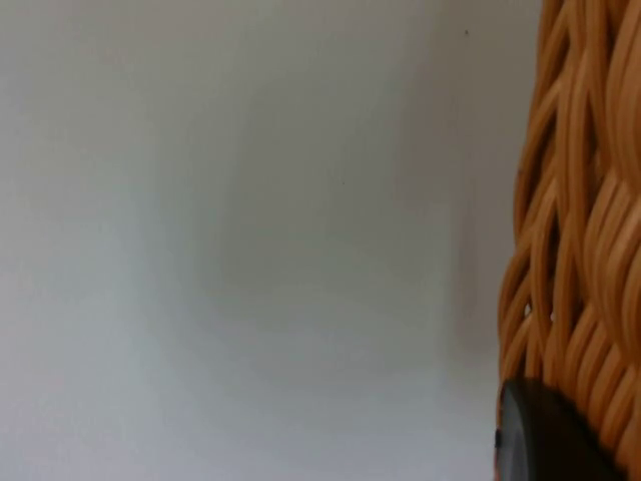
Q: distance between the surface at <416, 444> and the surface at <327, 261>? approx 0.089 metres
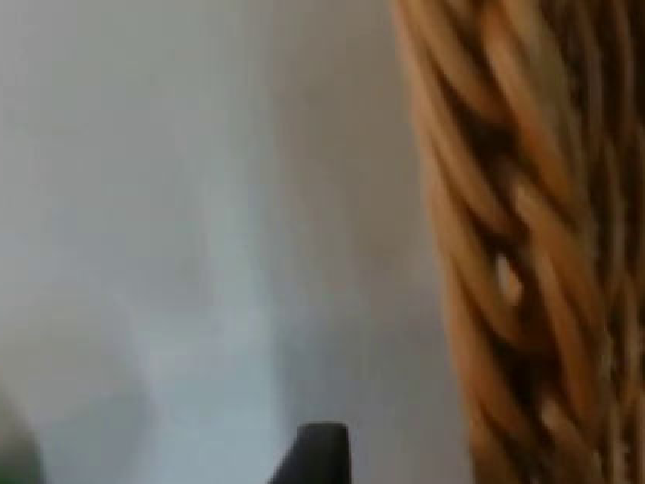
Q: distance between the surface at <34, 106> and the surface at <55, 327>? approx 0.035 metres
